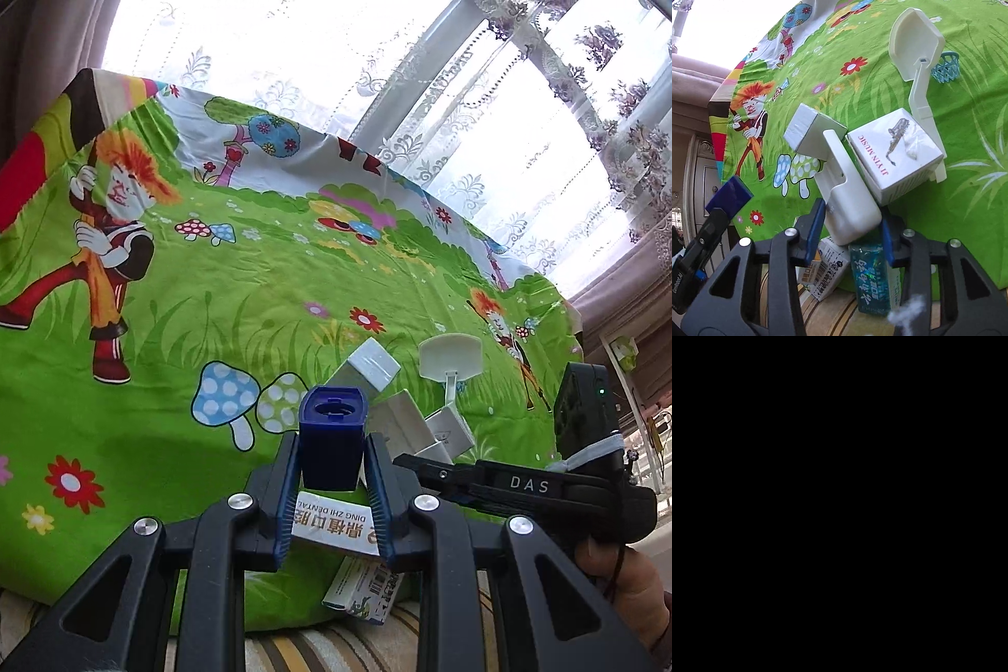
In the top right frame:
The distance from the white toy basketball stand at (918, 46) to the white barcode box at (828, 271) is 19.8 centimetres.
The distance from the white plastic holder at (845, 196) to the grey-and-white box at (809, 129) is 6.7 centimetres.
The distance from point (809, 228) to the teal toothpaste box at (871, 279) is 6.2 centimetres.
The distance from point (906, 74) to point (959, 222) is 12.8 centimetres.
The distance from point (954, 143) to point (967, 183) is 3.1 centimetres.
